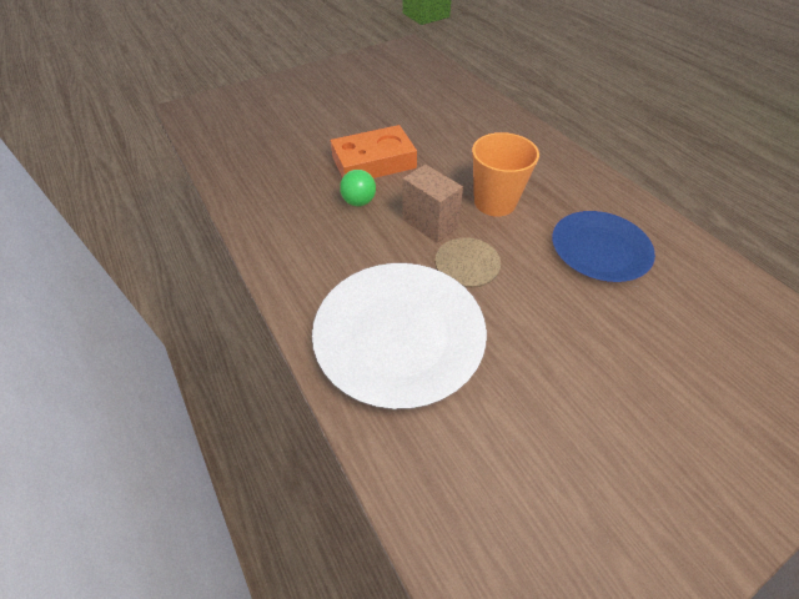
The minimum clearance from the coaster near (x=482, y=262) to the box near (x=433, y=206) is 0.9cm.
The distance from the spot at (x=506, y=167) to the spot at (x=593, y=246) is 16.9cm.
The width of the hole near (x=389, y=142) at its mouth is 3.9cm.
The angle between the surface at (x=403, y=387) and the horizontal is 19 deg.
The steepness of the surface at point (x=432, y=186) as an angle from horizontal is 1 deg.
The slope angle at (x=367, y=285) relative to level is 17 deg.
